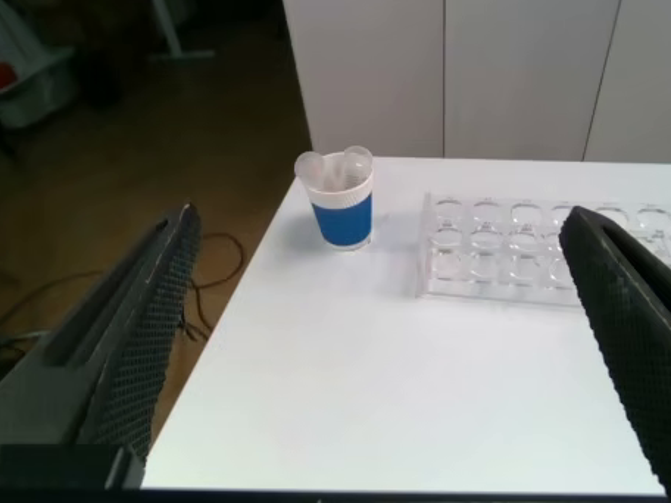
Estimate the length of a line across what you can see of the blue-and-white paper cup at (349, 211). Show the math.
Actual span ≈ 6.1 cm
Opposite edges: (317, 219), (371, 207)
Apparent span = sqrt((371 - 317)^2 + (219 - 207)^2) = 55 px
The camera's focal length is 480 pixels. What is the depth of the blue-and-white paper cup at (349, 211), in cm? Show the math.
Distance = focal length * actual span / apparent span = 480 * 6.1 / 55 = 53.2 cm
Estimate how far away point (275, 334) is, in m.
0.479
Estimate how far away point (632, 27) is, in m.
1.095
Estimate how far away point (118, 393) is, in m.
0.077
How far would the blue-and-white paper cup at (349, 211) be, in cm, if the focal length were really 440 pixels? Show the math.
Distance = focal length * actual span / apparent span = 440 * 6.1 / 55 = 48.8 cm
